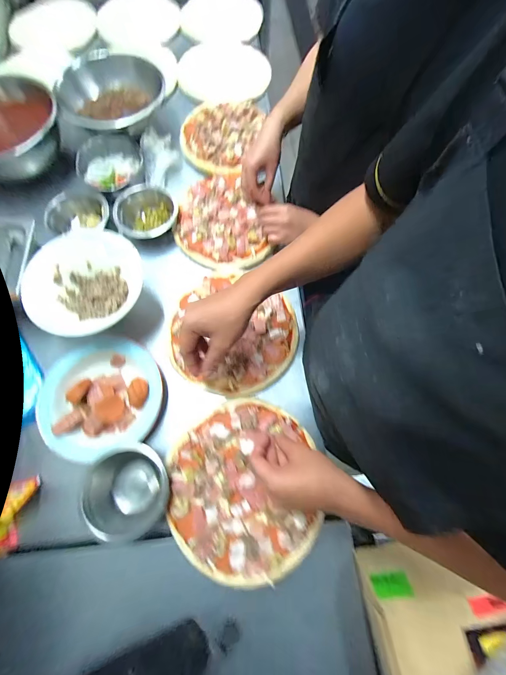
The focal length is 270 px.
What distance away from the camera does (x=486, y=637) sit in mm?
343

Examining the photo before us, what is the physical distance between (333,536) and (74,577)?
0.423 m

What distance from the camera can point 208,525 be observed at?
40.1cm

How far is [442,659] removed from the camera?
0.330m

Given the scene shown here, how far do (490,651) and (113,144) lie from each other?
1071mm

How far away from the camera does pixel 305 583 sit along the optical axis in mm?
398

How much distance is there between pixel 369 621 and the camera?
1.251 ft

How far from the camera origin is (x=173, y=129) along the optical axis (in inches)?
30.95

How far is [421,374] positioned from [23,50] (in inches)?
49.86

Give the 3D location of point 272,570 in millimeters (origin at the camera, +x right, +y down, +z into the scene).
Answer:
(27, 323, 378)

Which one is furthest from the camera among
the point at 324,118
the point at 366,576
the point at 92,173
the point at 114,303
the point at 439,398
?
the point at 92,173

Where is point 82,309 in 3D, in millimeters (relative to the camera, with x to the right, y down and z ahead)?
(-309, -51, 494)

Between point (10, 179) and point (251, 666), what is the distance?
98.2 cm

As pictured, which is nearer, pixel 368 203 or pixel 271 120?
pixel 368 203

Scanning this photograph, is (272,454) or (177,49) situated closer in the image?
(272,454)

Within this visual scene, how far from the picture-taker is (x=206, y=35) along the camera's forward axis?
0.785 metres

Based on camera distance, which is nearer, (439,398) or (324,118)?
(439,398)

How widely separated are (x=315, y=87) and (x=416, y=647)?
2.520 feet

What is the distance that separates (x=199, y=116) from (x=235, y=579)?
3.126 feet

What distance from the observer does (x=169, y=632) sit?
389 millimetres

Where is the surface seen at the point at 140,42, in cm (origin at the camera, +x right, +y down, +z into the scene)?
(-34.3, -89.3, 82.7)

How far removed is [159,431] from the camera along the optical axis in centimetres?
47.9

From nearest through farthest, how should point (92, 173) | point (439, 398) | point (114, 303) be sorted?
point (439, 398)
point (114, 303)
point (92, 173)
